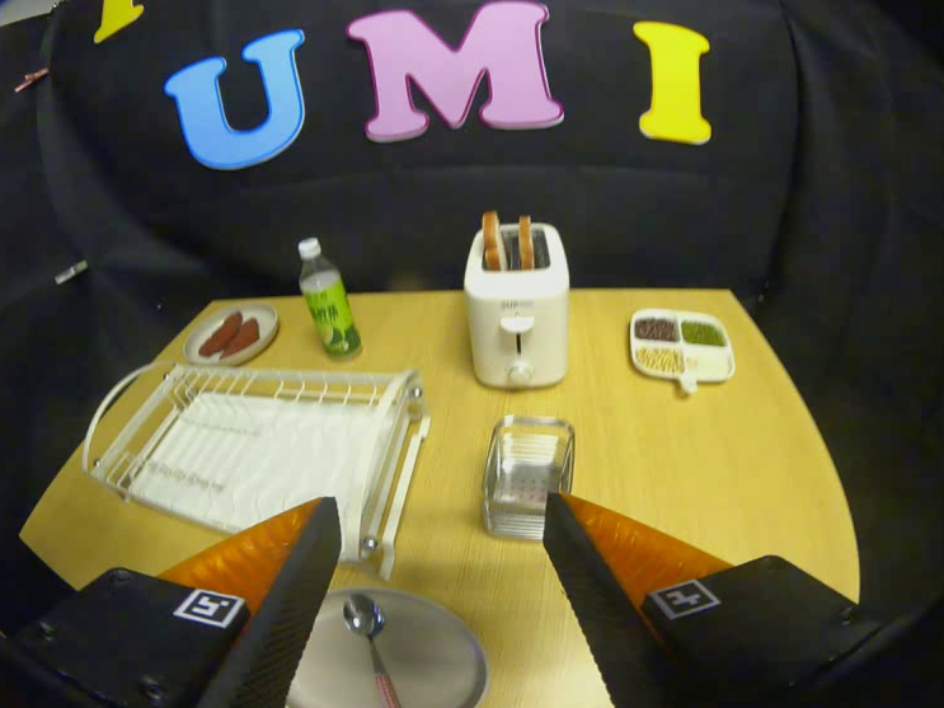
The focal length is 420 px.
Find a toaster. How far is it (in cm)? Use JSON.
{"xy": [515, 298], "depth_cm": 43.3}
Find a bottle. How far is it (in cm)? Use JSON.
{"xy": [316, 279], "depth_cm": 53.2}
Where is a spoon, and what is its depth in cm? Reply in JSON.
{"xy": [362, 613], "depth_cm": 27.7}
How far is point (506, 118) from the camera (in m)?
0.599
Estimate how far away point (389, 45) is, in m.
0.516
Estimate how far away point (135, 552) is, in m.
0.338
